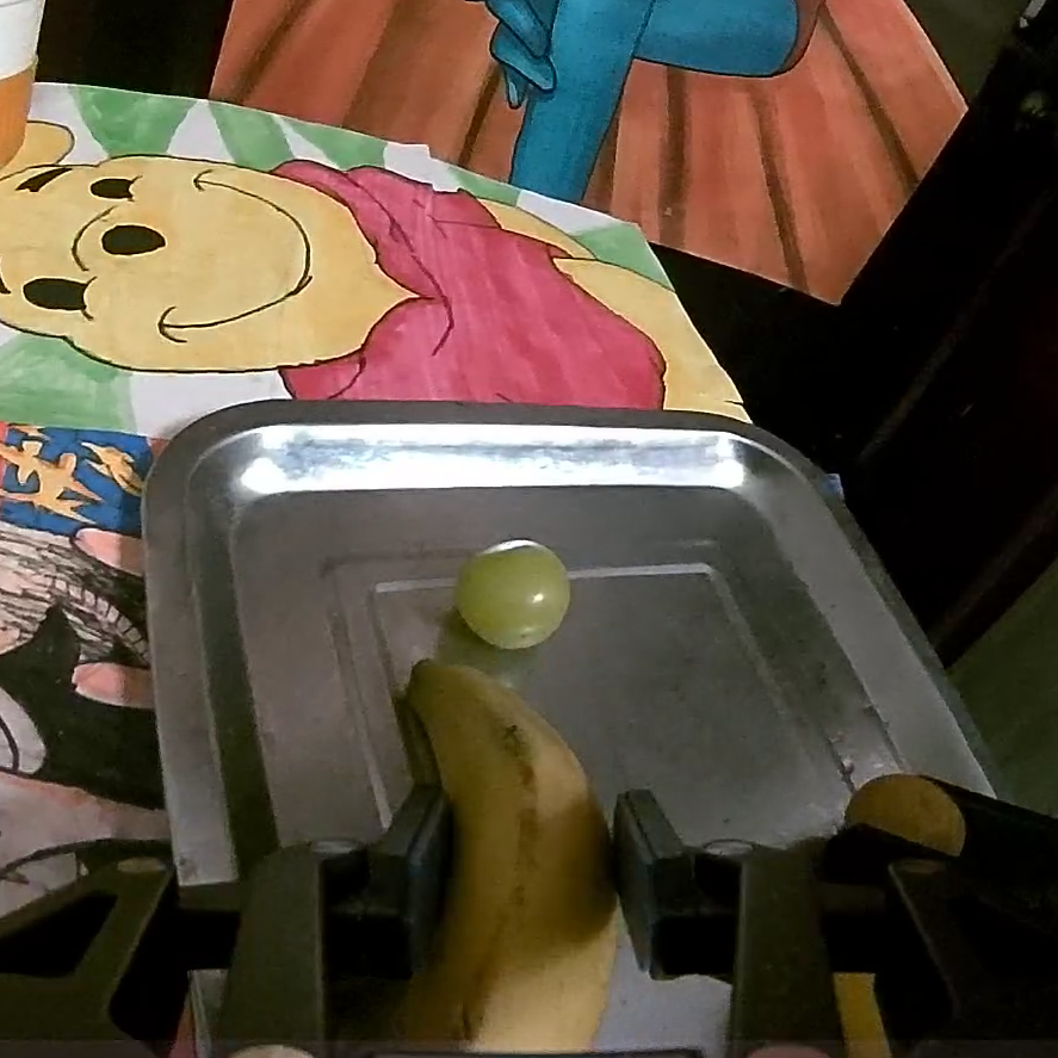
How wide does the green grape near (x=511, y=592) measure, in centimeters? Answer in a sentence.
A grasp on the green grape near (x=511, y=592) requires a jaw opening of about 2.6 centimeters.
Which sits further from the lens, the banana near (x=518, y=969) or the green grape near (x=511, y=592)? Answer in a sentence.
Measured from the camera, the farther of the green grape near (x=511, y=592) and the banana near (x=518, y=969) is the green grape.
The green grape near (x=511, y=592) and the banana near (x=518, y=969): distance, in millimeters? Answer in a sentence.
The distance of the green grape near (x=511, y=592) from the banana near (x=518, y=969) is about 98 millimeters.
